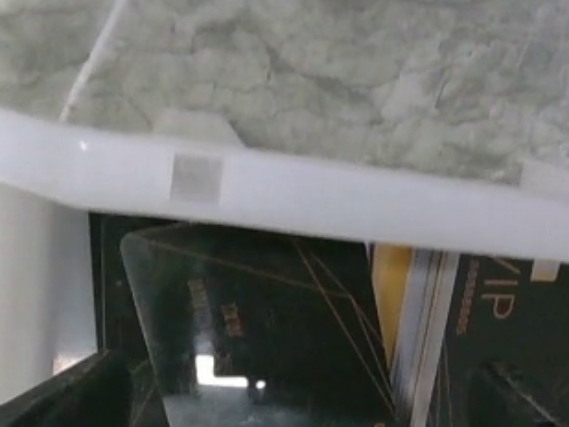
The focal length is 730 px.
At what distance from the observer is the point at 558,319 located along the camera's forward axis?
164 millimetres

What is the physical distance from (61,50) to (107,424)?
0.281 ft

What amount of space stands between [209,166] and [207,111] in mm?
78

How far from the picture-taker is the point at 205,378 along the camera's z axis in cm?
16.5

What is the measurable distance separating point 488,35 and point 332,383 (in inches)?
3.71

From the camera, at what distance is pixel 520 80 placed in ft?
0.61

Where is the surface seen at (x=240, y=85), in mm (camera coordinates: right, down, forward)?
(-10, -30, 178)

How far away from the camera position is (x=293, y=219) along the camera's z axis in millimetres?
105

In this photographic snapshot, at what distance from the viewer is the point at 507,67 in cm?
18.5

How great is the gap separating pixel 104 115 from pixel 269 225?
0.08 metres

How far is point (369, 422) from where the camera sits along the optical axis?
0.17 m

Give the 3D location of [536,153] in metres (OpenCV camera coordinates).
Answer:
(0.067, -0.016, 0.190)

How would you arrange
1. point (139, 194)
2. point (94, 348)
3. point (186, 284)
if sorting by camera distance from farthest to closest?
1. point (94, 348)
2. point (186, 284)
3. point (139, 194)

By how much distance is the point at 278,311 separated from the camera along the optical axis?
0.16 metres

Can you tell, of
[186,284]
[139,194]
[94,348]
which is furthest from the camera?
[94,348]

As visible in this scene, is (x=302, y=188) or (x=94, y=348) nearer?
(x=302, y=188)

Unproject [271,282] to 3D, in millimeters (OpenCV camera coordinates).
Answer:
(-3, 15, 161)

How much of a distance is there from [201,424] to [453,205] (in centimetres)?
9.0

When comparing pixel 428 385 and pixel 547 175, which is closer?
pixel 428 385

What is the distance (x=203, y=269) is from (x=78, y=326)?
4.5cm

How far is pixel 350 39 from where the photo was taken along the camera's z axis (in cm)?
17.9

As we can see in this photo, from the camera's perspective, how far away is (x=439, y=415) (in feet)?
0.55
